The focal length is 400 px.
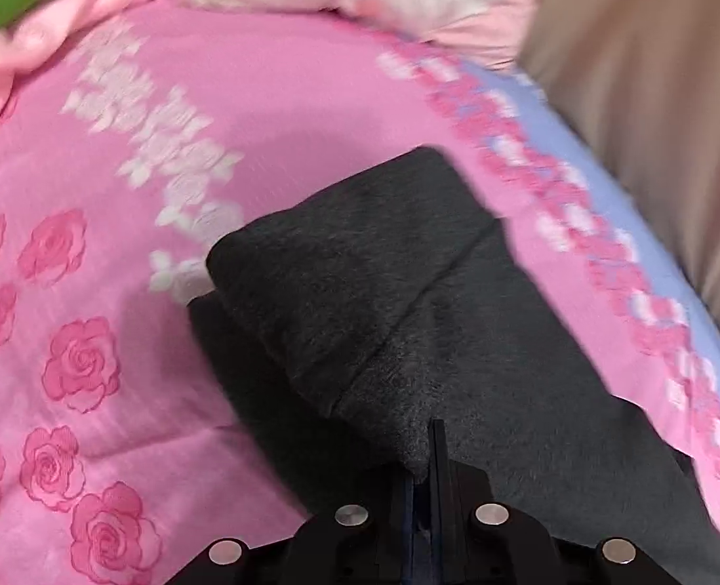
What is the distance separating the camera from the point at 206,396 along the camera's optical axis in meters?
0.149

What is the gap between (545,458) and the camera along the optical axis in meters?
0.185

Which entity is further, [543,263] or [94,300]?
[543,263]

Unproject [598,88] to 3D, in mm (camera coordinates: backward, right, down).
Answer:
(-364, 258, -245)

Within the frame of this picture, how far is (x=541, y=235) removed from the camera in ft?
0.936

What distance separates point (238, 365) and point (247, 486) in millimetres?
47

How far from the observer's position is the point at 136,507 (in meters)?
0.118

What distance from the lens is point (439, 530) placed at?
7.2 centimetres

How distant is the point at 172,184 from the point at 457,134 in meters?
0.217

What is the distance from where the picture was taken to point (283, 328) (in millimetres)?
139

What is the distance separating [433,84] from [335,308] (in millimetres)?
268

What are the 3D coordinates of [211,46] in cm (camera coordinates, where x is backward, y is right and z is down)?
(-24.1, -11.4, -17.8)

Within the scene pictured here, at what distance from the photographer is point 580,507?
0.583 ft

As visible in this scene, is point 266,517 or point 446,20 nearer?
point 266,517

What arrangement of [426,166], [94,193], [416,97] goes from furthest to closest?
[416,97] → [426,166] → [94,193]

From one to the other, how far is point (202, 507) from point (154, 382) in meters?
0.051

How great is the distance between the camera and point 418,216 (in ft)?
0.619

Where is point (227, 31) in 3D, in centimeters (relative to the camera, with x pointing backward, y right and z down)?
(-25.7, -11.1, -20.3)

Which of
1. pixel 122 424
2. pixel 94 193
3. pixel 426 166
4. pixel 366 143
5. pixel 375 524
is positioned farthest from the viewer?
pixel 366 143

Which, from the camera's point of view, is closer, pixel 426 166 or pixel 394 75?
pixel 426 166

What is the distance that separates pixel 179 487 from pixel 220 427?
29mm

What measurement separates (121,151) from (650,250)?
0.493 meters

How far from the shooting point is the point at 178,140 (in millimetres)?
196
